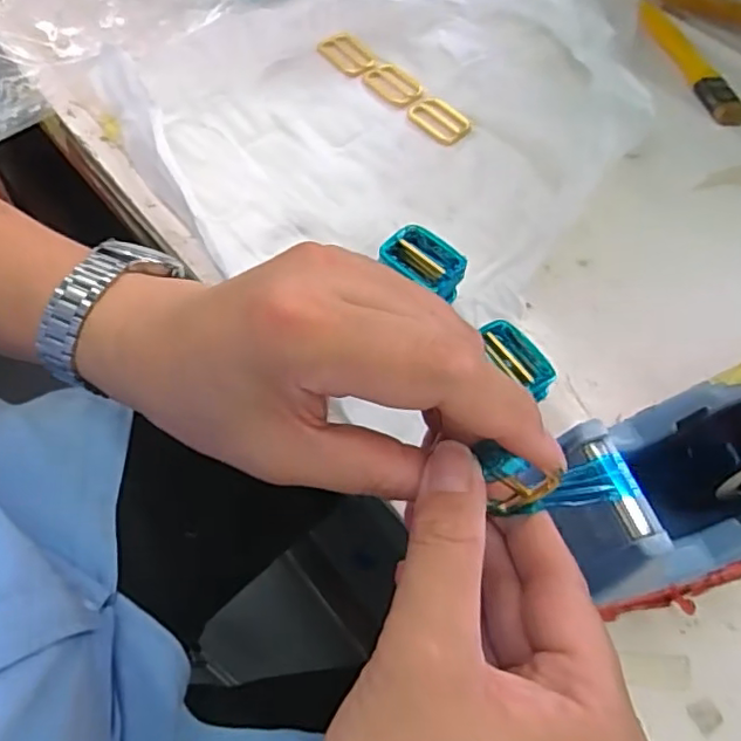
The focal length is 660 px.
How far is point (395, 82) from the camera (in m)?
0.51
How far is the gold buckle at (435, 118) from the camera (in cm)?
49.1
